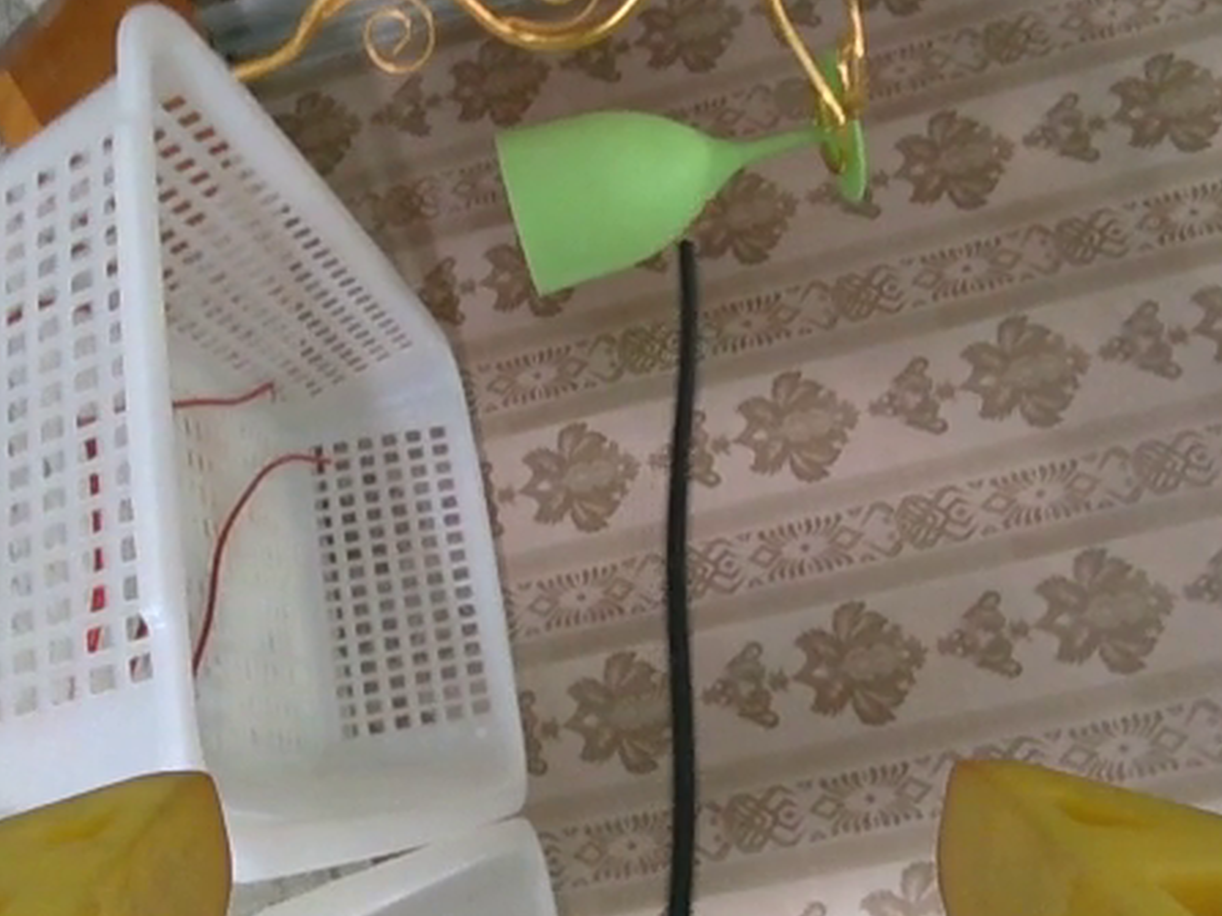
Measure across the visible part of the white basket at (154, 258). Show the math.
True size ~ 22.3 cm
Opposite edges: (120, 67), (241, 876)
Size in pixels = sqrt((241 - 120)**2 + (876 - 67)**2) = 818 px
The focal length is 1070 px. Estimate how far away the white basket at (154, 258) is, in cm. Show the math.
Distance = focal length * true size / size in pixels = 1070 * 22.3 / 818 = 29.2 cm
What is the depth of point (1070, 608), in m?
0.59
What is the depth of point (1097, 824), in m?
0.08
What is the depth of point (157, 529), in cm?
25.7
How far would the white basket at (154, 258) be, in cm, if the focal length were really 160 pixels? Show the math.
Distance = focal length * true size / size in pixels = 160 * 22.3 / 818 = 4.4 cm
